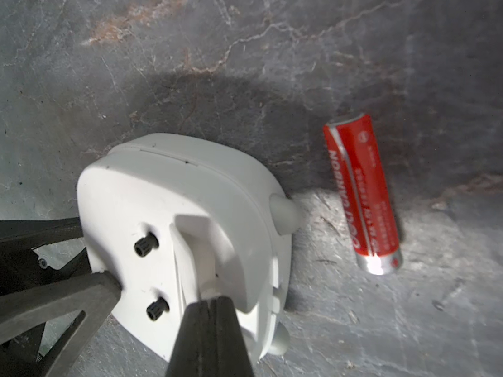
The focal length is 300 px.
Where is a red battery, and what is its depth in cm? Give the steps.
Position in the image: (352, 145)
Edge pixels: (345, 120), (382, 274)
Apparent span = sqrt((382 - 345)^2 + (274 - 120)^2) = 158 px
Physical span: about 4.8 cm
Depth = focal length * physical span / apparent span = 300 * 4.8 / 158 = 9.1 cm
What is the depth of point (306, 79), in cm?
10.3
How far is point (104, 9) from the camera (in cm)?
14.4
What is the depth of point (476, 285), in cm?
9.4
